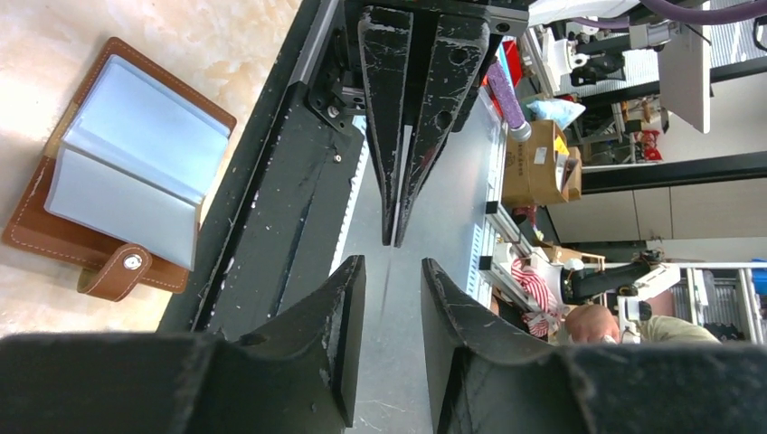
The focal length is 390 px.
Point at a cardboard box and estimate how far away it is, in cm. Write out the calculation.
Location: (534, 187)
Opposite edges: (541, 120), (541, 204)
Size in pixels = 204 - 120 = 84 px
Physical size ≈ 66.5 cm
Depth = focal length · physical size / size in pixels = 390 · 66.5 / 84 = 308.8 cm
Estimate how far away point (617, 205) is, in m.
4.206
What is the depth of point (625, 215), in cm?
423.0
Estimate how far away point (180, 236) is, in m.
0.276
